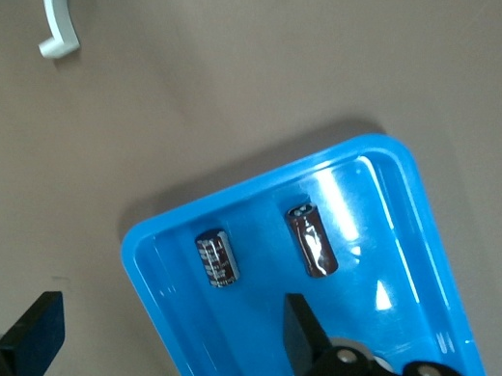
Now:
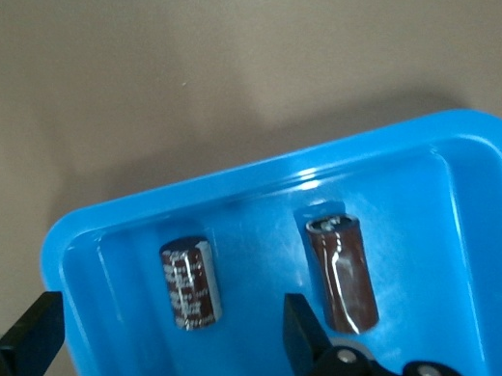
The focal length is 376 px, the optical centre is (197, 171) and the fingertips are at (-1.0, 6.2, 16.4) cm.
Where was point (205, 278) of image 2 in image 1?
[226, 254]
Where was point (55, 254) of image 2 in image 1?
[130, 252]
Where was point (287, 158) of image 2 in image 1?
[266, 176]
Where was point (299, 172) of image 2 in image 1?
[276, 182]
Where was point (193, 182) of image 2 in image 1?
[210, 198]
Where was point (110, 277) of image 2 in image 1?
[164, 261]
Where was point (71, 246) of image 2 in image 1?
[139, 246]
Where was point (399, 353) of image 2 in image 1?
[356, 285]
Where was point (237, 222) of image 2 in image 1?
[242, 216]
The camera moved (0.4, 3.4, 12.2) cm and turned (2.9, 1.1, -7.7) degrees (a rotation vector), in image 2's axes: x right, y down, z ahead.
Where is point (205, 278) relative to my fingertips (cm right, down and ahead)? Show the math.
Match in image 1: (226, 254)
Lens distortion: small
With the camera's turn undone = (226, 254) rotated by (-2.9, -1.1, 7.7) degrees = (206, 277)
Parallax in x = 206 - 205 = 1 px, too small to triangulate
Estimated depth ≈ 21.0 cm
Right of the camera = (x - centre x) * depth / focal length = (205 - 197) * 21.0 / 376 = 0.4 cm
Down from the camera = (y - centre y) * depth / focal length = (278 - 171) * 21.0 / 376 = 6.0 cm
From the fingertips = (right, down, depth) - fingertips = (0.4, 6.0, 21.0) - (-1.0, 6.2, 16.4) = (1.4, -0.2, 4.6) cm
If I closed now, would that point be between the fingertips? no
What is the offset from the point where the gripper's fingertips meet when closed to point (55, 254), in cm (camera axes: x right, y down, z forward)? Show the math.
Match in image 1: (130, 252)
Lens distortion: small
With the camera's turn undone = (130, 252) rotated by (-2.9, -1.1, 7.7) degrees = (110, 262)
Parallax in x = 110 - 55 = 55 px
Pixels from centre = 110 - 197 = -87 px
Depth = (focal length * move right - pixels from centre * move ahead) / parallax = (376 * 0.4 - (-87) * 12.2) / 55 = (150.4 - (-1061.4)) / 55 = 1211.8 / 55 = 22.0 cm
Right of the camera = (x - centre x) * depth / focal length = (55 - 197) * 22.0 / 376 = -8.3 cm
Down from the camera = (y - centre y) * depth / focal length = (254 - 171) * 22.0 / 376 = 4.9 cm
From the fingertips = (right, down, depth) - fingertips = (-8.3, 4.9, 22.0) - (-1.0, 6.2, 16.4) = (-7.3, -1.3, 5.6) cm
If I closed now, would that point be between the fingertips? no
